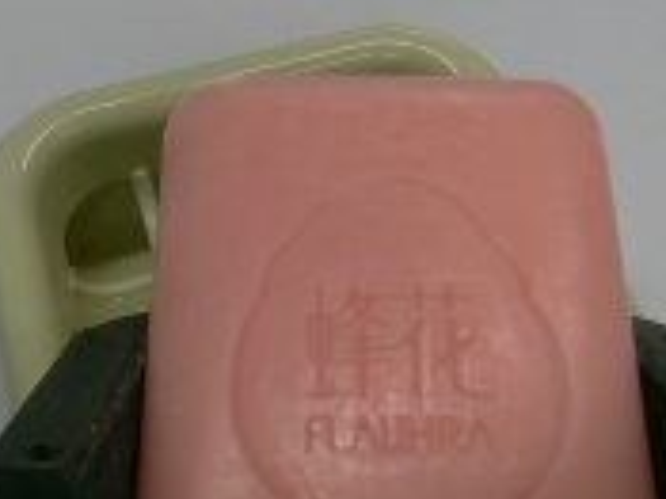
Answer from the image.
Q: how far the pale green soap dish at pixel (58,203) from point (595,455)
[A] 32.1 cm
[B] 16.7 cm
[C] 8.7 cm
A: [C]
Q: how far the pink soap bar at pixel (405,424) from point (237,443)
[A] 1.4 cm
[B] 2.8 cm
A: [A]
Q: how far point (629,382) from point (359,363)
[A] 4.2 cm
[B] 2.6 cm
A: [B]
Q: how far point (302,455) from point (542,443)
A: 2.1 cm
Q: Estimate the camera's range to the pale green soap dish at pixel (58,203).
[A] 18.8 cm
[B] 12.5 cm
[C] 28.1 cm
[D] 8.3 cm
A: [B]
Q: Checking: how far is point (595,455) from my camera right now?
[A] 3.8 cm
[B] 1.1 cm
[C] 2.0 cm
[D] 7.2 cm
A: [D]
